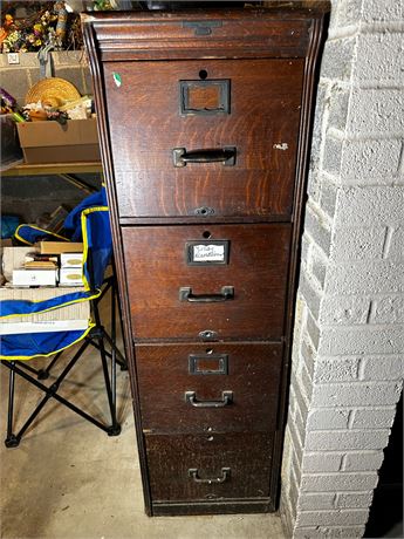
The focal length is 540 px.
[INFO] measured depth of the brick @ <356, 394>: 50.6 inches.
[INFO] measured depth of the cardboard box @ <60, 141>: 86.4 inches.
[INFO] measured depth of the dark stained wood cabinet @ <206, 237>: 50.0 inches.
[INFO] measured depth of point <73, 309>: 65.7 inches.
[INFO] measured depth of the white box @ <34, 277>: 65.9 inches.
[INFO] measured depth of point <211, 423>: 58.1 inches.
